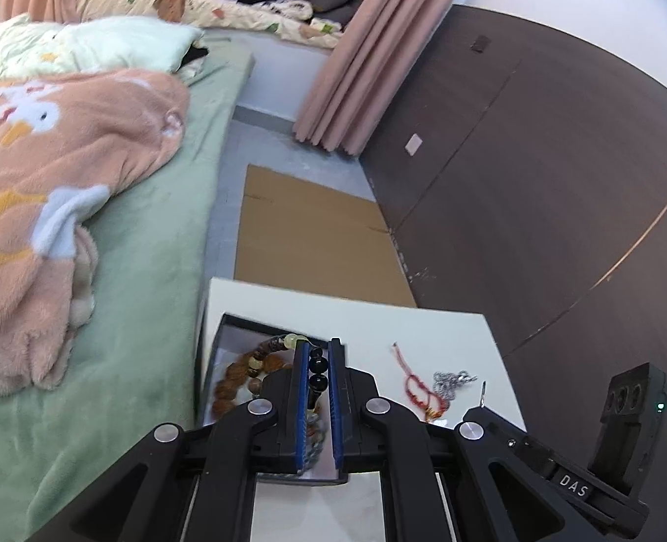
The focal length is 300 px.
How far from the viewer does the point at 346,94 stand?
139.8 centimetres

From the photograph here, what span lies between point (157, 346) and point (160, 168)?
0.279 metres

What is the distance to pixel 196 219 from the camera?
1.166 ft

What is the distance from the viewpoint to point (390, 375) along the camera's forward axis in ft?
1.079

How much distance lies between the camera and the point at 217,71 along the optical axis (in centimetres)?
74.0

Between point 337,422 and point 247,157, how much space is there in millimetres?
1423

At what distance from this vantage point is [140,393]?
0.196 metres

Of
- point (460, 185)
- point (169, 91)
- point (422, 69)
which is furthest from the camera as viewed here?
point (422, 69)

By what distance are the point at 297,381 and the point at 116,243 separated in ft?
0.946

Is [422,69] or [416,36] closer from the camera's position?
[416,36]

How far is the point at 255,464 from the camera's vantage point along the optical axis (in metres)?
0.064

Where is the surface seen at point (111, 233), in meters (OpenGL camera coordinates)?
(-0.246, 0.042, -0.270)

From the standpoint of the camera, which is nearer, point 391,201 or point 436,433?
point 436,433

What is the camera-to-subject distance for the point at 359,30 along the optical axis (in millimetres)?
1116

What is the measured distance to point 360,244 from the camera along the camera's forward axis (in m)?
1.261

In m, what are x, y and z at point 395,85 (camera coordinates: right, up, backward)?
(0.348, 0.999, -1.398)

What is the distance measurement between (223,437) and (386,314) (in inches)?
13.27

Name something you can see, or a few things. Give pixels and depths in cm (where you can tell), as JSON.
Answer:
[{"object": "bead bracelet", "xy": [316, 369]}, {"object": "peach blanket", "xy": [19, 193]}, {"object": "dark wall panel", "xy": [536, 178], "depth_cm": 75.8}, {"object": "black jewelry box", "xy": [216, 350]}]
